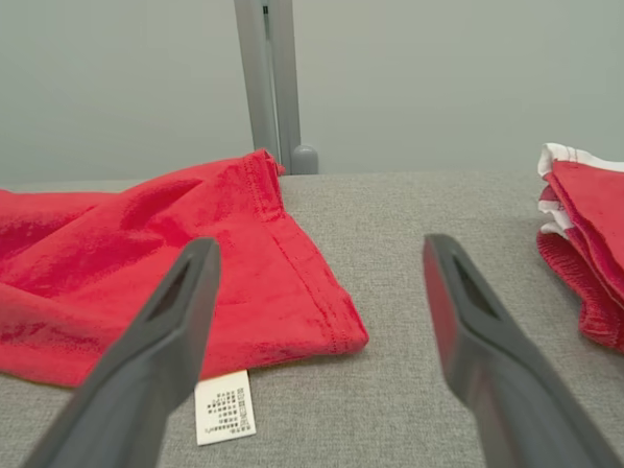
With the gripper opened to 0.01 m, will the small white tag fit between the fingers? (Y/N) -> N
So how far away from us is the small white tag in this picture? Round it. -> 0.23 m
